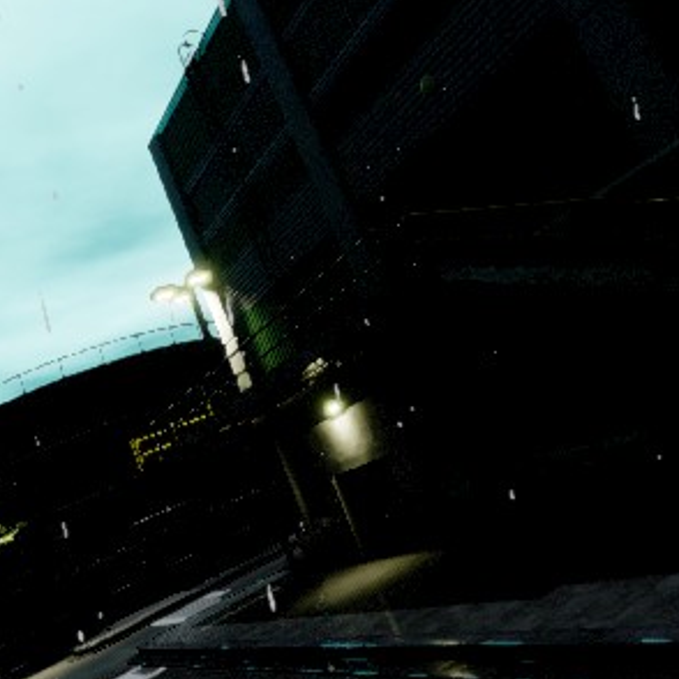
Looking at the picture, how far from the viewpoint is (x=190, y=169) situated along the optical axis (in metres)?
23.5

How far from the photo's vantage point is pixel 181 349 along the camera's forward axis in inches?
1695

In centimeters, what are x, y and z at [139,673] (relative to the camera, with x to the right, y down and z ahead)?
(-543, 888, 2200)

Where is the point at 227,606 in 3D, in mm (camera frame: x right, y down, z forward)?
(-3512, 8206, 25131)

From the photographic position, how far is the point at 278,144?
747 inches

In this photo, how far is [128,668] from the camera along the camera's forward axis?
23.8m

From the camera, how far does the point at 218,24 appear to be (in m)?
19.8

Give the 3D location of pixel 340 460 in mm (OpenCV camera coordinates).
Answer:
(68, 3071, 20624)

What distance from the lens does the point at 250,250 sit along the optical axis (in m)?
21.7

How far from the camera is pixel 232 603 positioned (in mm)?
25165

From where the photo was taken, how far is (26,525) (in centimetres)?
3526

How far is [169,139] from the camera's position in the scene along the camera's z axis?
24169mm
